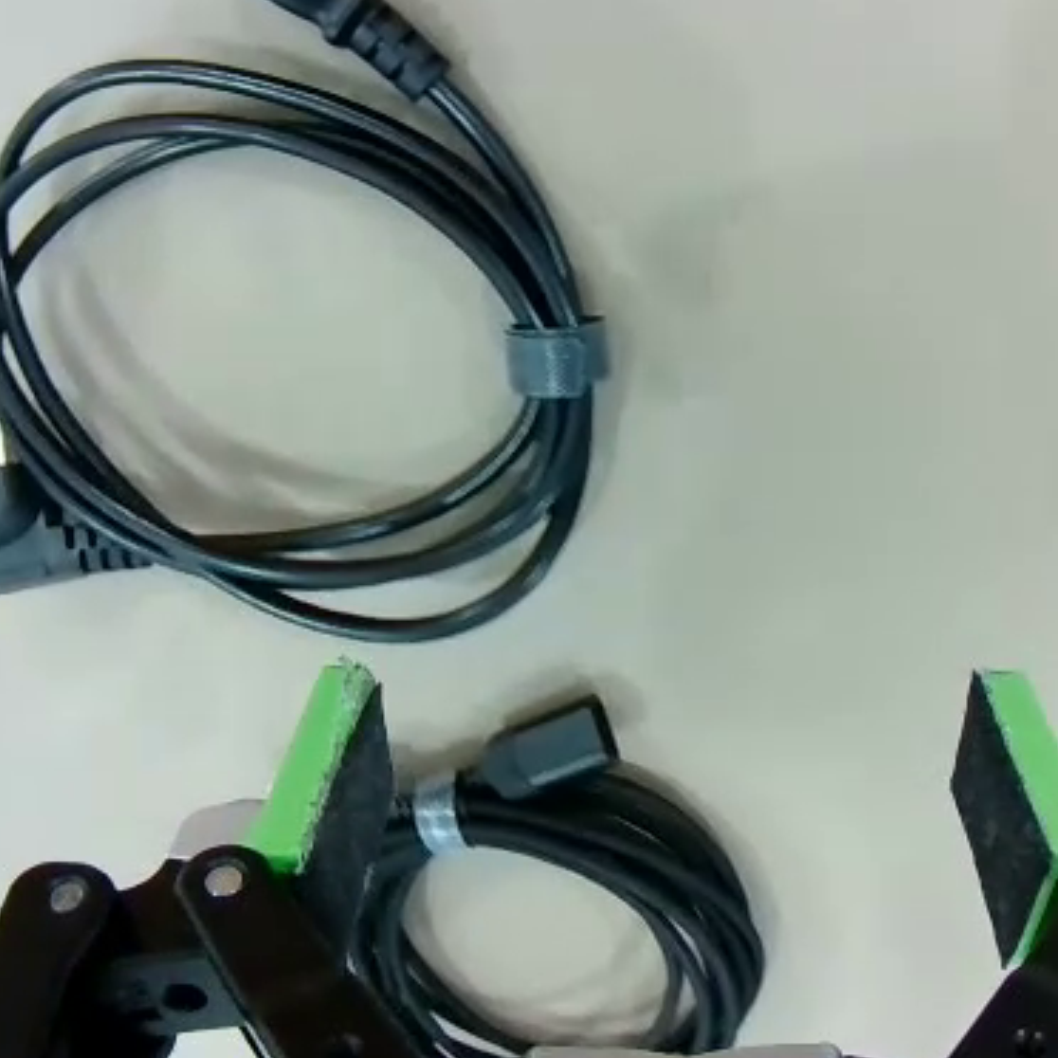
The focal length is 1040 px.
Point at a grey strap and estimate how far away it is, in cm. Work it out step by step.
Pixel: (558, 362)
Edge pixels: (510, 364), (607, 356)
Apparent size = sqrt((607 - 510)**2 + (364 - 356)**2) = 97 px
Physical size ~ 2.0 cm
Distance from the camera = focal length * physical size / apparent size = 1040 * 2.0 / 97 = 21.4 cm
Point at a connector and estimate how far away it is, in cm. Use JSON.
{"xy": [7, 536], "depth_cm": 22.3}
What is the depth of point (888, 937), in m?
0.264
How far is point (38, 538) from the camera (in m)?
0.228
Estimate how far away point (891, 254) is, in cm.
22.3
